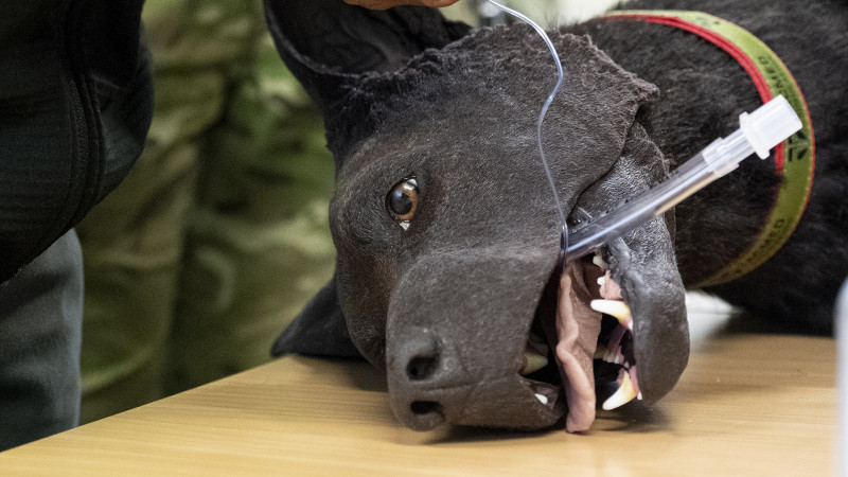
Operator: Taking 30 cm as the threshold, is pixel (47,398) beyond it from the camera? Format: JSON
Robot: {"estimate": true}
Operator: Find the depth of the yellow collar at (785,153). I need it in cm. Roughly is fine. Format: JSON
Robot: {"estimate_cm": 63}
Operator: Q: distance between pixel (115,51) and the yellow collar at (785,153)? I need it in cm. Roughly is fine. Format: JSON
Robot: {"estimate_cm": 31}
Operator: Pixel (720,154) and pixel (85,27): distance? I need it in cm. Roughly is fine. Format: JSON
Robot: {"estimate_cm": 28}
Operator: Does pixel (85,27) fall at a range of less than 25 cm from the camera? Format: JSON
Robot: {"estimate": false}
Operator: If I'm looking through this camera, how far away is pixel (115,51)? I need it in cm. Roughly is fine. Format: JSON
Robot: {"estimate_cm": 61}
